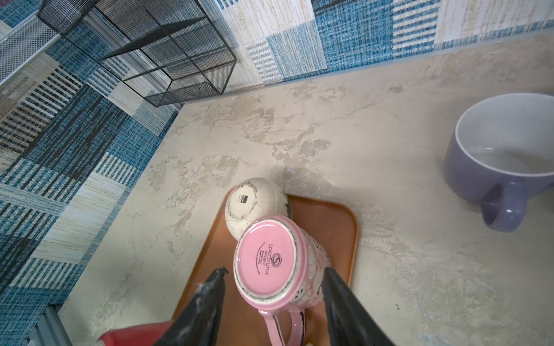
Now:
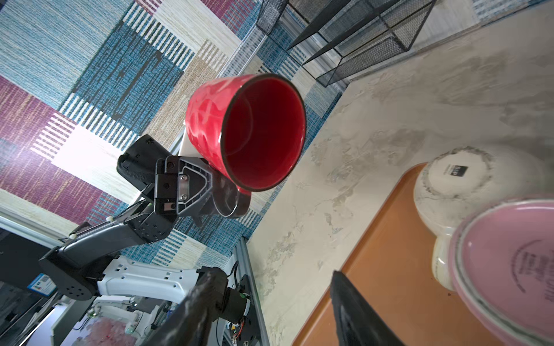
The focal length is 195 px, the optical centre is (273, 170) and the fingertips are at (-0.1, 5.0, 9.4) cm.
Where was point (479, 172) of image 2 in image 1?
[252, 200]
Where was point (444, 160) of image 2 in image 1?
[237, 191]
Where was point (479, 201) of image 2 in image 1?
[252, 219]
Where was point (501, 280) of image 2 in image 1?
[252, 270]
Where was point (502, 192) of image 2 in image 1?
[261, 212]
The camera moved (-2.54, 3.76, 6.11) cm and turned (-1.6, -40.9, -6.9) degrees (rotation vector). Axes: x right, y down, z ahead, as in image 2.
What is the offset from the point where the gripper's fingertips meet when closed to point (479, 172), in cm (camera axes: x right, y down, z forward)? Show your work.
Same point in image 1: (252, 200)
Lens distortion: small
Without the rotation = (252, 200) rotated by (1.6, 40.9, 6.9) degrees = (403, 206)
Parallax in x = 403 − 479 = -76 px
Pixels from centre = 403 − 273 = 130 px
Depth = (focal length × move right − pixels from centre × move ahead) ÷ parallax = (195 × (-2.54) − 130 × 6.11) ÷ (-76) = (-495.3 − 794.3) ÷ (-76) = -1289.6 ÷ (-76) = 17.0 cm
Right of the camera = (x − centre x) × depth ÷ focal length = (479 − 273) × 17.0 ÷ 195 = 18.0 cm
Down from the camera = (y − centre y) × depth ÷ focal length = (172 − 170) × 17.0 ÷ 195 = 0.2 cm
From the fingertips = (right, down, depth) − fingertips = (18.0, 0.2, 17.0) − (-0.1, 5.0, 9.4) = (18.1, -4.8, 7.6) cm
If I closed now, would that point be between the fingertips? no
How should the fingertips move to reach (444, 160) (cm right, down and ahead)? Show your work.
Same point in image 1: (237, 191)
Lens distortion: small
Without the rotation = (237, 191) rotated by (1.6, 40.9, 6.9) degrees = (385, 192)
Parallax in x = 385 − 444 = -59 px
Pixels from centre = 385 − 273 = 112 px
Depth = (focal length × move right − pixels from centre × move ahead) ÷ parallax = (195 × (-2.54) − 112 × 6.11) ÷ (-59) = (-495.3 − 684.32) ÷ (-59) = -1179.62 ÷ (-59) = 20.0 cm
Right of the camera = (x − centre x) × depth ÷ focal length = (444 − 273) × 20.0 ÷ 195 = 17.5 cm
Down from the camera = (y − centre y) × depth ÷ focal length = (160 − 170) × 20.0 ÷ 195 = -1.0 cm
From the fingertips = (right, down, depth) − fingertips = (17.5, -1.0, 20.0) − (-0.1, 5.0, 9.4) = (17.6, -6.0, 10.6) cm
If I closed now, would that point be between the fingertips? no
